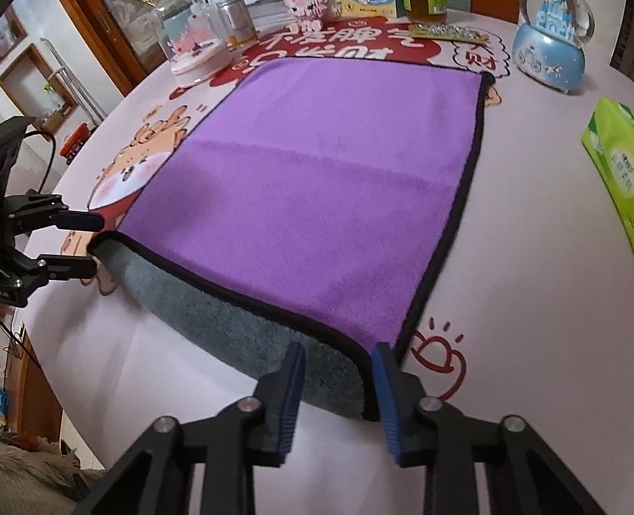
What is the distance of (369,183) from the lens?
19.1cm

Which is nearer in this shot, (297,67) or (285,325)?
(285,325)

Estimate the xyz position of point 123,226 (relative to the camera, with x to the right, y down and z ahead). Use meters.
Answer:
(-0.200, -0.035, 0.244)

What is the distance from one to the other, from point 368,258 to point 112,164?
0.41 metres

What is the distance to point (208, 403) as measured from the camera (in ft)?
0.50

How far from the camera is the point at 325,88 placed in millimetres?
259

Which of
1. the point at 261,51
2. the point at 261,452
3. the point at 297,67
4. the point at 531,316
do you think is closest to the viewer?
the point at 261,452

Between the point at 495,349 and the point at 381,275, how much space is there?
3.11 inches

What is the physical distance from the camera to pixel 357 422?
13.0cm

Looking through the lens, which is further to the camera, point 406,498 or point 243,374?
point 243,374

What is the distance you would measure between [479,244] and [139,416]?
268 millimetres

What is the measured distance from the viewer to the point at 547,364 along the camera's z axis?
0.374 feet

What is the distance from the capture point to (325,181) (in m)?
0.20

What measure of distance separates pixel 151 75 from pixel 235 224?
0.66m

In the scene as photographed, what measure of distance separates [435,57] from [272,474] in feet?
1.44

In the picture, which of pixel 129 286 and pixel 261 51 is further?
pixel 261 51

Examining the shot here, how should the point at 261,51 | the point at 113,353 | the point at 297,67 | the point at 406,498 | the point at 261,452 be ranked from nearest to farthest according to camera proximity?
the point at 261,452, the point at 406,498, the point at 113,353, the point at 297,67, the point at 261,51

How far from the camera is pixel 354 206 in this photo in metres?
0.18

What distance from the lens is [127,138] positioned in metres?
0.36

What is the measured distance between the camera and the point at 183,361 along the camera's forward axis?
16.8 centimetres

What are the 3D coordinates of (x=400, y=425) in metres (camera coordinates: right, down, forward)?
(0.023, 0.047, 0.067)

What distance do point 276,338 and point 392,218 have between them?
0.332ft

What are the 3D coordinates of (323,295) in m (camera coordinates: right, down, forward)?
(0.004, 0.022, 0.162)
